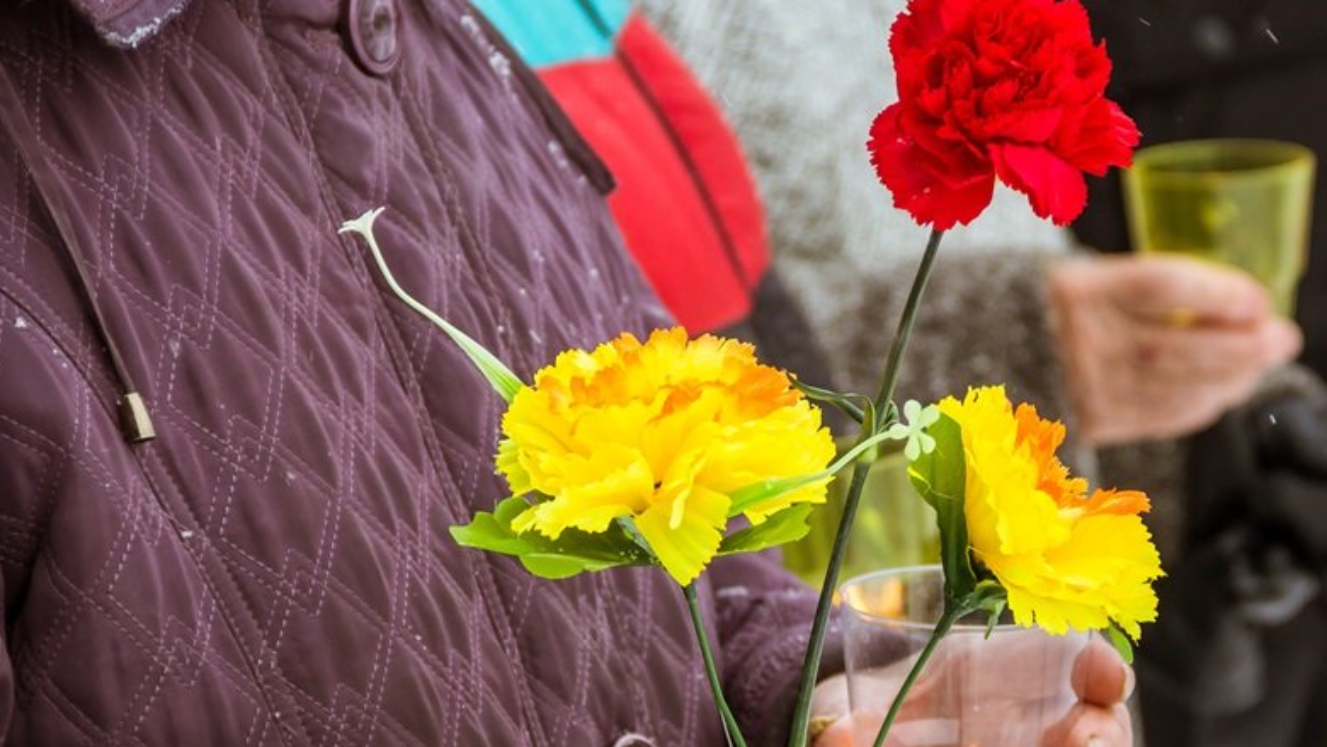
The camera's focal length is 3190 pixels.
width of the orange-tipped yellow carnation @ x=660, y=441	0.076 meters
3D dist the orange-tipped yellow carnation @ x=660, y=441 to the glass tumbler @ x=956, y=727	0.171 meters
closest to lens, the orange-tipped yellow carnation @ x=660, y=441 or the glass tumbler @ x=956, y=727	the orange-tipped yellow carnation
